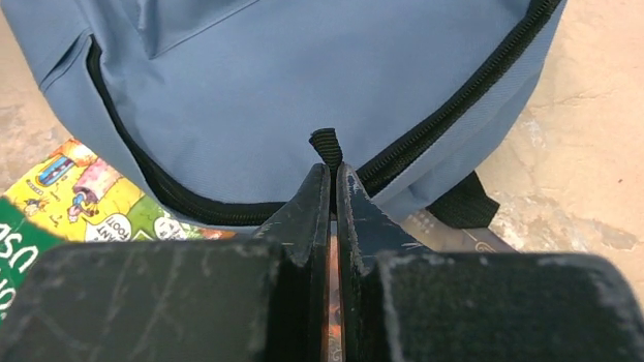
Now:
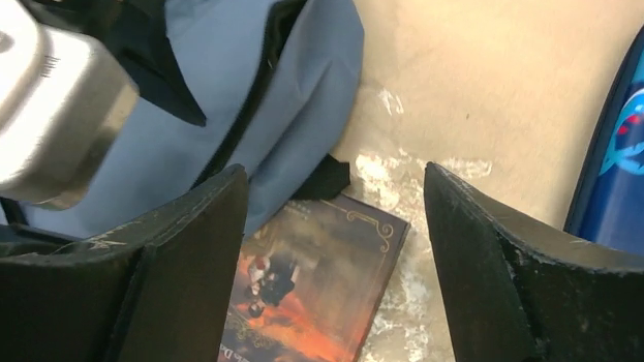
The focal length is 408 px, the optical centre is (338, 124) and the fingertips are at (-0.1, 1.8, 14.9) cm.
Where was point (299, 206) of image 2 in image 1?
[422, 216]
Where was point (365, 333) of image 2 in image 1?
out of view
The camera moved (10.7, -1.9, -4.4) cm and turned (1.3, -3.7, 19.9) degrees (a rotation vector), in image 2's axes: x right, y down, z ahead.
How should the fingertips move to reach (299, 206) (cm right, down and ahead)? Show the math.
Same point in image 1: (422, 216)
Lens distortion: small
With the camera's turn undone = (422, 216) rotated by (-1.3, 3.7, -19.9) degrees = (479, 188)
Disparity in x = 479 - 299 = 180 px
Pixels from centre = 479 - 338 = 141 px
Depth = (focal length * move right - pixels from centre * move ahead) / disparity = (408 * 10.7 - 141 * (-4.4)) / 180 = (4365.6 - (-620.4)) / 180 = 4986 / 180 = 27.7 cm
Right of the camera = (x - centre x) * depth / focal length = (299 - 338) * 27.7 / 408 = -2.6 cm
Down from the camera = (y - centre y) * depth / focal length = (206 - 124) * 27.7 / 408 = 5.6 cm
From the fingertips = (right, down, depth) - fingertips = (-2.6, 5.6, 27.7) - (-0.1, 1.8, 14.9) = (-2.5, 3.8, 12.8) cm
Between the fingers? no
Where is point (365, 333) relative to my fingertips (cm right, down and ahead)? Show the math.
Same point in image 1: out of view, so can't triangulate
Estimated depth ≈ 24.6 cm
Right of the camera = (x - centre x) * depth / focal length = (365 - 338) * 24.6 / 408 = 1.6 cm
Down from the camera = (y - centre y) * depth / focal length = (333 - 124) * 24.6 / 408 = 12.6 cm
From the fingertips = (right, down, depth) - fingertips = (1.6, 12.6, 24.6) - (-0.1, 1.8, 14.9) = (1.7, 10.8, 9.7) cm
Between the fingers? no
